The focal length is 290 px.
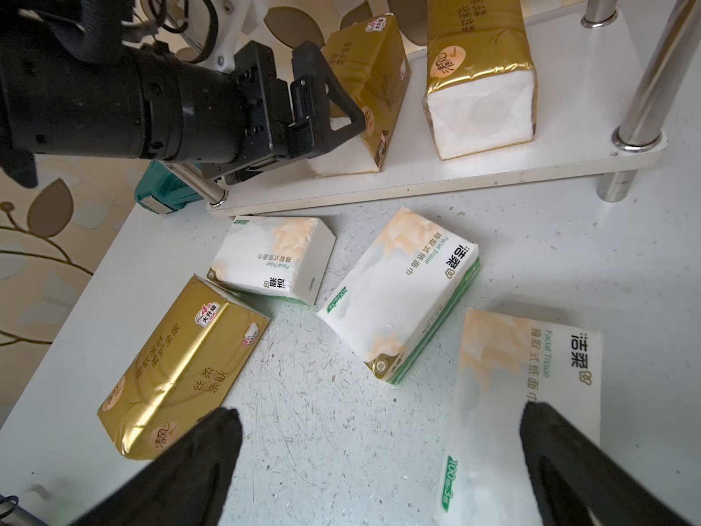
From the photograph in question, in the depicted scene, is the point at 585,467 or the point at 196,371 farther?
the point at 196,371

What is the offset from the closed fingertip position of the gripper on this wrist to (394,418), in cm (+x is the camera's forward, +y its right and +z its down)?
(17.4, 3.3, 8.4)

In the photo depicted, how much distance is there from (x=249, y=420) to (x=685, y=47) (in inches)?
17.71

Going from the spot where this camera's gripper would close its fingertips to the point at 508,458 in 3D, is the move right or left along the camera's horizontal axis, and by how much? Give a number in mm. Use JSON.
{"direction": "right", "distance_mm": 91}

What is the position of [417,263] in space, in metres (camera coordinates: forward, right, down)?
(0.266, 0.063, 0.000)

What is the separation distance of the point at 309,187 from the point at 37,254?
0.585 metres

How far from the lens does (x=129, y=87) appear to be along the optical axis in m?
0.159

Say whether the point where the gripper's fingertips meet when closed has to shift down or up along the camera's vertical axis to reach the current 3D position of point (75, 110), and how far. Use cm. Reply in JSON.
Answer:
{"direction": "up", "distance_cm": 11.5}

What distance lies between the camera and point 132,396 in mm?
314

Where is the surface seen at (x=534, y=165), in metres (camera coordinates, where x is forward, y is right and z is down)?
(0.244, 0.162, -0.079)

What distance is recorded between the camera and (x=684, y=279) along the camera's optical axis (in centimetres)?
21.8

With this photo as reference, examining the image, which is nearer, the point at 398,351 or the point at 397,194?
the point at 398,351

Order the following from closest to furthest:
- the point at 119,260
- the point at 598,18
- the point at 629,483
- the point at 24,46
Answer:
the point at 629,483 → the point at 24,46 → the point at 598,18 → the point at 119,260

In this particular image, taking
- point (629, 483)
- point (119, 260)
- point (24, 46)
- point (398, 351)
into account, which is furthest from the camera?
point (119, 260)

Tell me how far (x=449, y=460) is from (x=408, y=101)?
34.8cm

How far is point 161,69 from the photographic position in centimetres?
17.1

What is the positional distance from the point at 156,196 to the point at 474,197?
533 mm

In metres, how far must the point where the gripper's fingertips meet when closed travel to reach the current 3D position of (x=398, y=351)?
0.152

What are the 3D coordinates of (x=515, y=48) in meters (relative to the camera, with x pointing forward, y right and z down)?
(0.210, 0.125, -0.151)

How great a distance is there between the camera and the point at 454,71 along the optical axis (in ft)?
0.727

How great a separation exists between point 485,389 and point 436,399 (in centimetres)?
7.2

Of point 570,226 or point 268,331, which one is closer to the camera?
point 570,226

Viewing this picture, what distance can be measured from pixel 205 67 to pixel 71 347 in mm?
563

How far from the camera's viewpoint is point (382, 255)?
0.285m

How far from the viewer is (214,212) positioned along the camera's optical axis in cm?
43.0

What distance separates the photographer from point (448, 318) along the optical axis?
0.943 ft

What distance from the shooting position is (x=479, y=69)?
0.699 feet
